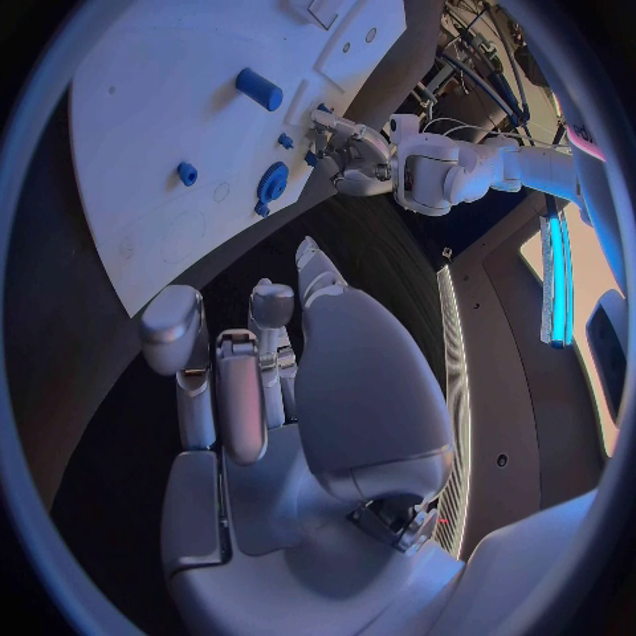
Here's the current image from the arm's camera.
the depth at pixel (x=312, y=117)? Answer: It's about 19.2 centimetres away.
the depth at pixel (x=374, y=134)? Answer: It's about 18.6 centimetres away.
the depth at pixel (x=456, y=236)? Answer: It's about 224.9 centimetres away.
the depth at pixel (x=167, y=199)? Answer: It's about 10.7 centimetres away.
